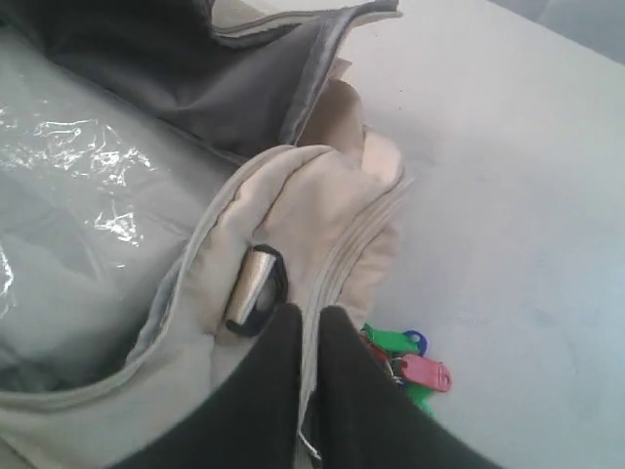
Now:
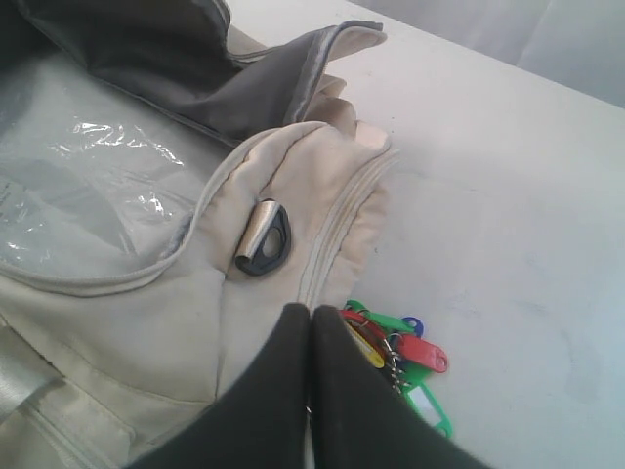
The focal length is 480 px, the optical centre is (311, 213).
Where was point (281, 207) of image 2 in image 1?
[277, 256]
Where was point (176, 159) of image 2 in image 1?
[157, 169]
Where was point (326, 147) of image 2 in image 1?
[330, 178]
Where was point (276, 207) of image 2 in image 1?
[271, 262]
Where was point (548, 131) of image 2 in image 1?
[569, 107]
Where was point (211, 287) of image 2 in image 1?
[198, 370]
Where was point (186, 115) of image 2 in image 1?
[165, 117]
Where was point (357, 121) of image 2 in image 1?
[366, 129]
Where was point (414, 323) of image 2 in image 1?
[417, 338]
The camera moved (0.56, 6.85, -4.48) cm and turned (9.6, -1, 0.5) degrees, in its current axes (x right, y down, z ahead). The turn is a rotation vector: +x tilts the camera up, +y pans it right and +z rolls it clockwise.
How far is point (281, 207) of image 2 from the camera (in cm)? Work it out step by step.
In image 1: (277, 256)
Lens distortion: small
With the camera's turn undone = (277, 256) rotated by (-9.6, 1, -0.5) degrees = (285, 339)
Parallax in y = 339 - 207 = 132 px
Pixels from centre = 339 - 213 = 126 px
Depth = (focal length * move down - pixels from centre * move ahead) / parallax = (480 * 6.85 - 126 * (-4.48)) / 132 = (3288 - (-564.48)) / 132 = 3852.48 / 132 = 29.2 cm
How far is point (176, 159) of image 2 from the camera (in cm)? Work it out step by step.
In image 1: (157, 169)
Lens distortion: small
With the camera's turn undone = (157, 169) rotated by (-9.6, 1, -0.5) degrees = (166, 251)
Parallax in y = 251 - 159 = 92 px
Pixels from centre = 251 - 213 = 38 px
Depth = (focal length * move down - pixels from centre * move ahead) / parallax = (480 * 6.85 - 38 * (-4.48)) / 92 = (3288 - (-170.24)) / 92 = 3458.24 / 92 = 37.6 cm
